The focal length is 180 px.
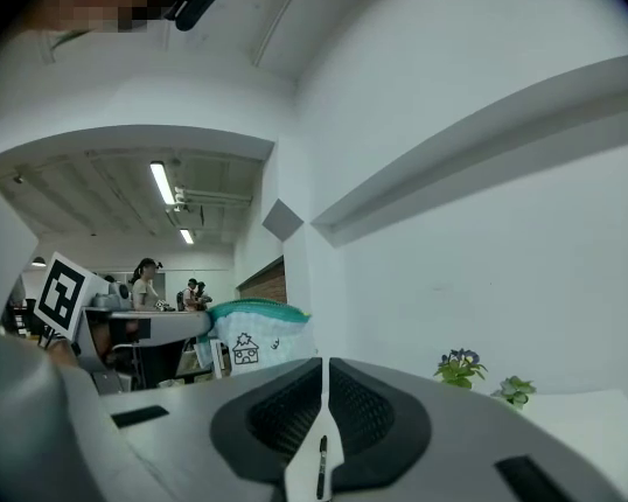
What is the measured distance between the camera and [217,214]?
4.069 m

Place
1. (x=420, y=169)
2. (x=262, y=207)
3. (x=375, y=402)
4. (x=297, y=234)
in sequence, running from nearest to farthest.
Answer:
1. (x=375, y=402)
2. (x=420, y=169)
3. (x=297, y=234)
4. (x=262, y=207)

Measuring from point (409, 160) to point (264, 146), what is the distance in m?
1.102

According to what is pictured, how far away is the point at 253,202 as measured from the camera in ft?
9.607

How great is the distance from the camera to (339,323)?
963 mm

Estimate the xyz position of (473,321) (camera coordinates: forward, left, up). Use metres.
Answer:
(0.403, -0.499, -0.211)

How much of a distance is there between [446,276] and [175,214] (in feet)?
16.280

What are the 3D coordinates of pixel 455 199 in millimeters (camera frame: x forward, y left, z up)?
(484, -469, 186)

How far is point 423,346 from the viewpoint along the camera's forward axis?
0.542 meters

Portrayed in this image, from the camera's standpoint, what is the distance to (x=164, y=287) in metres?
4.184

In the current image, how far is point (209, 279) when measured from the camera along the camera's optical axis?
475.1cm

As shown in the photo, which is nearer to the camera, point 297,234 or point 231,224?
point 297,234

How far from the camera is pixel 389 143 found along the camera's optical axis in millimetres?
552

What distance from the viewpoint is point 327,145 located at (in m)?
0.905

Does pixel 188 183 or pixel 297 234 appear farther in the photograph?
pixel 188 183

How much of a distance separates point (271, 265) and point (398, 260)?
1.643m

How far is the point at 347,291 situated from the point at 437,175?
0.707m

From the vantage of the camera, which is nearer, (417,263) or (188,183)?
(417,263)

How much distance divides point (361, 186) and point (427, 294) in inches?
19.46

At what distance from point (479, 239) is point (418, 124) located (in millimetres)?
406

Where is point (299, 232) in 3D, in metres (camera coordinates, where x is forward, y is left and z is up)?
(1.098, 0.091, 0.113)

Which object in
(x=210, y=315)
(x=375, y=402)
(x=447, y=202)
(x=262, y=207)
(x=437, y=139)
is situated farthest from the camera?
(x=262, y=207)

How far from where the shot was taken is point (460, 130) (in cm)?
36.4
